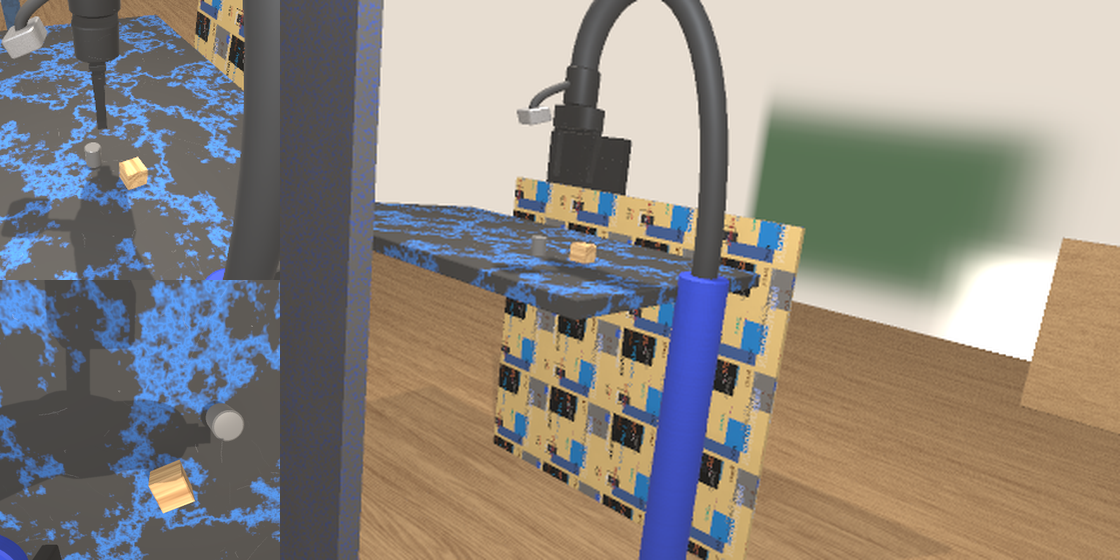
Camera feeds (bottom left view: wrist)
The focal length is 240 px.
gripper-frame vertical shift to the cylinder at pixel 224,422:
Up 29 mm.
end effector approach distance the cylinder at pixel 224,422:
115 mm.
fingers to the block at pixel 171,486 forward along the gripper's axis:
117 mm.
